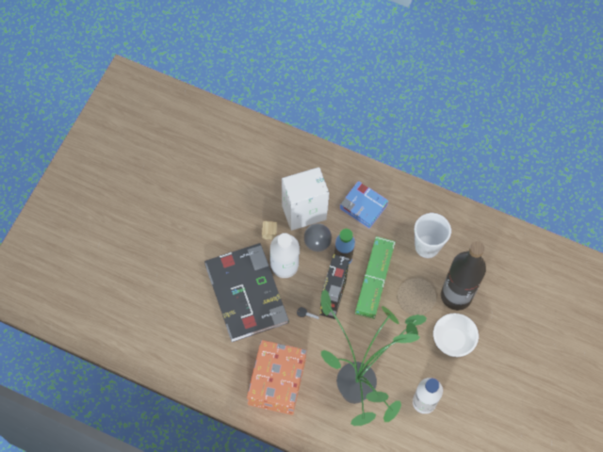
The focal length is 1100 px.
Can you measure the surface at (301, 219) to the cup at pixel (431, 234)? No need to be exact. 1 ft
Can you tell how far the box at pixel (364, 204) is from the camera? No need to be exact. 9 ft
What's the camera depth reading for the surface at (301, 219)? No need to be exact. 9 ft
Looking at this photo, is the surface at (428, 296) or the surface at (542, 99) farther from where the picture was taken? the surface at (542, 99)
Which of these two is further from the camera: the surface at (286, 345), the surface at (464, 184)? the surface at (464, 184)
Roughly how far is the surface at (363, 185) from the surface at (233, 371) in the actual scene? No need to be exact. 2 ft
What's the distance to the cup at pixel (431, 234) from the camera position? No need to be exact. 9 ft
